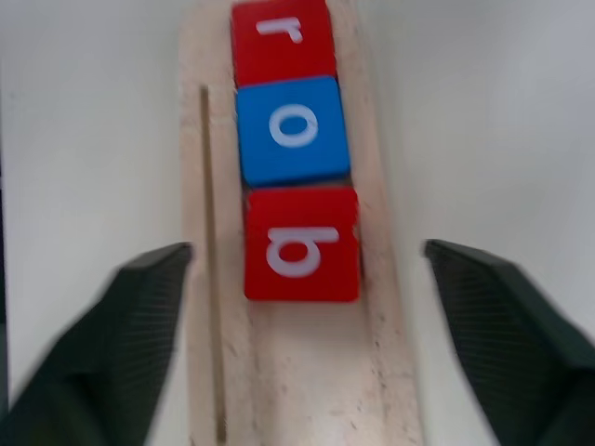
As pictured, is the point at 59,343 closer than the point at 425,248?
Yes

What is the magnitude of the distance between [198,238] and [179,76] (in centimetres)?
5.9

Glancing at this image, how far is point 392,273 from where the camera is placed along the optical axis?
10.3 cm

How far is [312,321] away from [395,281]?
2.6 centimetres

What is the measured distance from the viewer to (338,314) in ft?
0.339

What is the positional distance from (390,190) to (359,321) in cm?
4.2

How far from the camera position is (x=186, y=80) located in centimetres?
12.6

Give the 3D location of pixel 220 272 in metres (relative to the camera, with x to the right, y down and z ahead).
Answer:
(-0.021, 0.015, 0.110)

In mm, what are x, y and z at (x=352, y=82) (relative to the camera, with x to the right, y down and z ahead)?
(20, -44, 116)

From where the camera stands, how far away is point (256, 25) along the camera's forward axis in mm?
122

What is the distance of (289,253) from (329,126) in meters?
0.040

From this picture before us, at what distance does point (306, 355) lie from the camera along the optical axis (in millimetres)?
103

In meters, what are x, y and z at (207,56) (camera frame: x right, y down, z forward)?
(-0.028, -0.057, 0.126)

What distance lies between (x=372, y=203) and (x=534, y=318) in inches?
2.08

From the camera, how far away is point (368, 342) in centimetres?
10.1

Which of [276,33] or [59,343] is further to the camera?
[276,33]

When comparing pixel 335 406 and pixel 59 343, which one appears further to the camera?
pixel 335 406

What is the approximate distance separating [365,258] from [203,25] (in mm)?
99

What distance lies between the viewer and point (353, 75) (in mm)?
117

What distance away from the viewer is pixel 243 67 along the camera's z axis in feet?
0.391

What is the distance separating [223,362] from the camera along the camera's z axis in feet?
0.343
